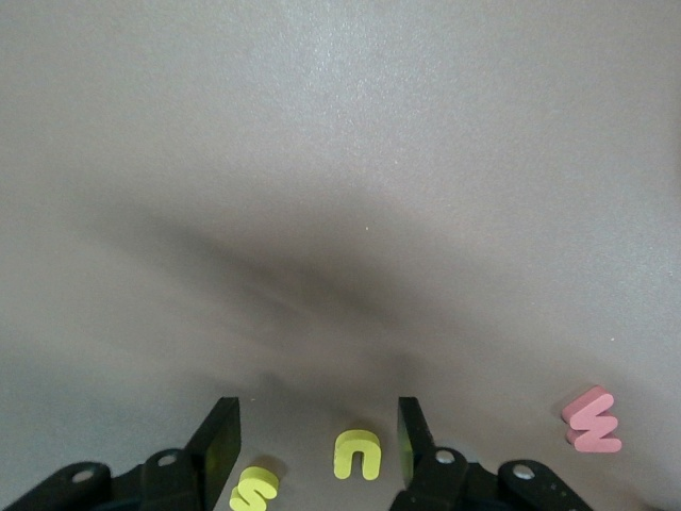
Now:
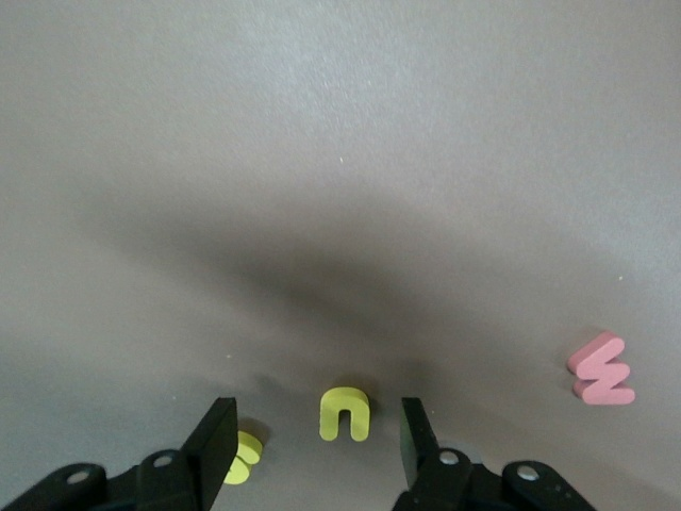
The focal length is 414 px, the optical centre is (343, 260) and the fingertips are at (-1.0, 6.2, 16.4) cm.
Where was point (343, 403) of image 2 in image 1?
[356, 445]
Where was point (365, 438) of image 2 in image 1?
[376, 477]
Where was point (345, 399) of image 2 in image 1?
[358, 442]
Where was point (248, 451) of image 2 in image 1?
[265, 486]
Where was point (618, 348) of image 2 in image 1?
[608, 403]
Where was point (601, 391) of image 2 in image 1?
[591, 440]
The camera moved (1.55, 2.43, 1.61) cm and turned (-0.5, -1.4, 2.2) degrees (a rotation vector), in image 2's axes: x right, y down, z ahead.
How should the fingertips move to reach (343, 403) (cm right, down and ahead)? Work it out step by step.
Same point in image 1: (356, 445)
Lens distortion: small
With the camera's turn undone = (356, 445) rotated by (0.5, 1.4, -2.2) degrees = (373, 440)
Parallax in y = 440 − 403 = 37 px
Pixels from centre = 440 − 260 = 180 px
Depth = (focal length × move down − pixels from centre × move ahead) ÷ parallax = (414 × 2.43 − 180 × 1.61) ÷ 37 = (1006.02 − 289.8) ÷ 37 = 716.22 ÷ 37 = 19.4 cm
Right of the camera = (x − centre x) × depth ÷ focal length = (343 − 343) × 19.4 ÷ 414 = 0.0 cm
Down from the camera = (y − centre y) × depth ÷ focal length = (403 − 260) × 19.4 ÷ 414 = 6.7 cm
From the fingertips = (right, down, depth) − fingertips = (0.0, 6.7, 19.4) − (-1.0, 6.2, 16.4) = (1.0, 0.5, 3.0) cm
Would closing now pinch that exact spot? no
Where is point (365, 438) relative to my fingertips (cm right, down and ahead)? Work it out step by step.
Same point in image 1: (376, 477)
Lens distortion: small
With the camera's turn undone = (376, 477) rotated by (0.5, 1.4, -2.2) degrees = (394, 471)
Parallax in y = 471 − 438 = 33 px
Pixels from centre = 471 − 260 = 211 px
Depth = (focal length × move down − pixels from centre × move ahead) ÷ parallax = (414 × 2.43 − 211 × 1.61) ÷ 33 = (1006.02 − 339.71) ÷ 33 = 666.31 ÷ 33 = 20.2 cm
Right of the camera = (x − centre x) × depth ÷ focal length = (365 − 343) × 20.2 ÷ 414 = 1.1 cm
Down from the camera = (y − centre y) × depth ÷ focal length = (438 − 260) × 20.2 ÷ 414 = 8.7 cm
From the fingertips = (right, down, depth) − fingertips = (1.1, 8.7, 20.2) − (-1.0, 6.2, 16.4) = (2.1, 2.5, 3.8) cm
Would closing now pinch that exact spot? no
